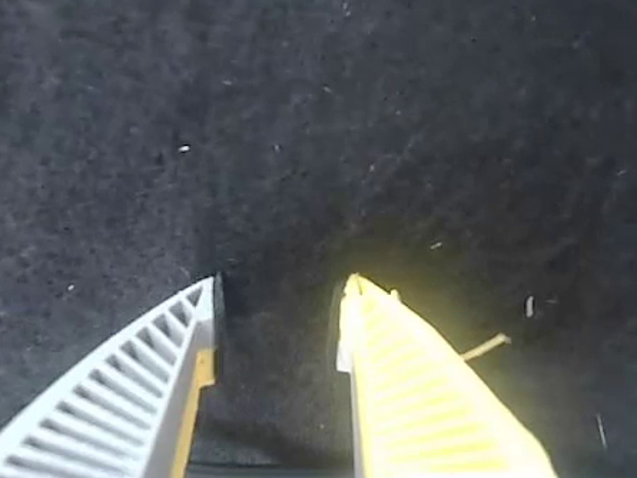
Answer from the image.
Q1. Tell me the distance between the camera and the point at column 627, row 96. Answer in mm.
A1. 106 millimeters

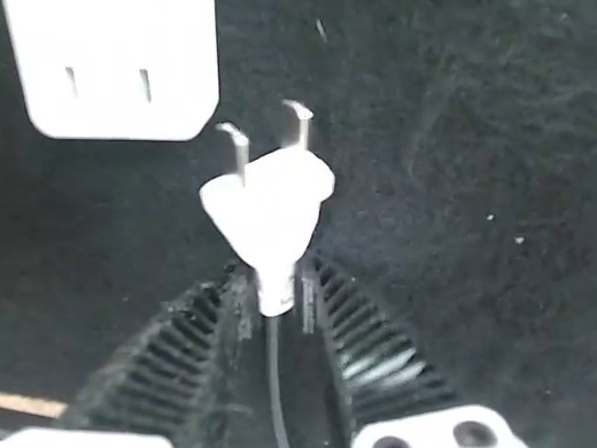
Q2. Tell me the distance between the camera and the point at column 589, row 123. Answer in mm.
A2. 106 millimeters

